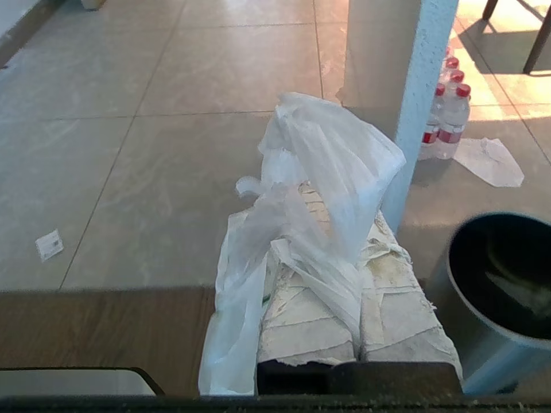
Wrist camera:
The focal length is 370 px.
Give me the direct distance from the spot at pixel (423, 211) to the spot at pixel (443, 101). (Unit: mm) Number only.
285

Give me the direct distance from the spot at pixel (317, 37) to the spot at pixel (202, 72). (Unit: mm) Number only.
490

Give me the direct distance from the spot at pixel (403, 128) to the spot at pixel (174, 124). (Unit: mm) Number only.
858

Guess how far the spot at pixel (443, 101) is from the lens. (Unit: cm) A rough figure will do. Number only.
91

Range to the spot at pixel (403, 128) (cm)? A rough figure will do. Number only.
49

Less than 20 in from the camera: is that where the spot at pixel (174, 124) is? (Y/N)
N

